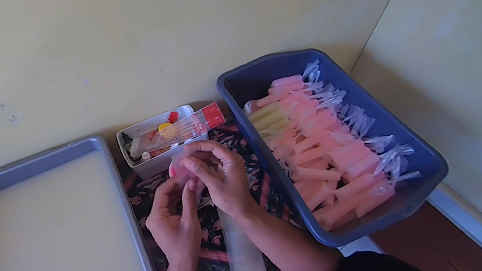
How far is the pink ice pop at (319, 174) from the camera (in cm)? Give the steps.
Endpoints: (294, 172), (340, 178)
Real size ≈ 11.9 cm
Size in pixels = sqrt((340 - 294)^2 + (178 - 172)^2) = 46 px
Focal length ≈ 230 px
Distance = focal length * real size / size in pixels = 230 * 11.9 / 46 = 59.5 cm
